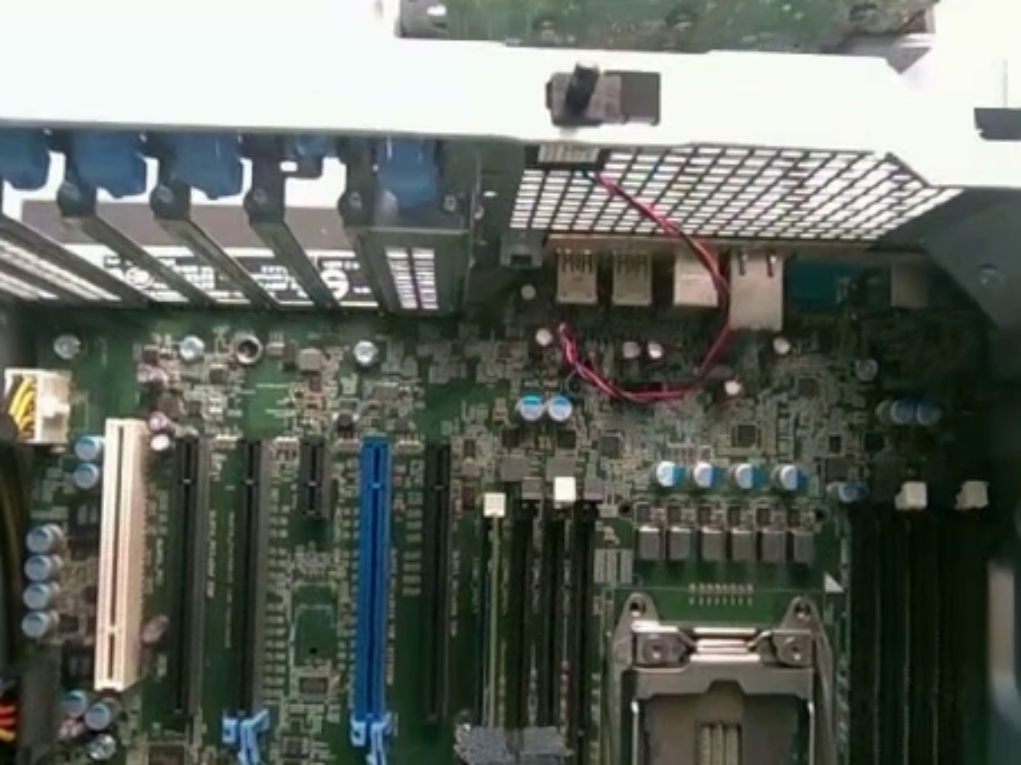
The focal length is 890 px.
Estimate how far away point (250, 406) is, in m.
0.298
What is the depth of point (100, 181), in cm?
18.3
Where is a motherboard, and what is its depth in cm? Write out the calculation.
Position in the image: (347, 538)
Edges: (29, 616), (845, 560)
Span in pixels = sqrt((845 - 29)^2 + (616 - 560)^2) = 818 px
Real span ≈ 27.1 cm
Distance from the camera = focal length * real span / span in pixels = 890 * 27.1 / 818 = 29.5 cm
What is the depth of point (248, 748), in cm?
27.8
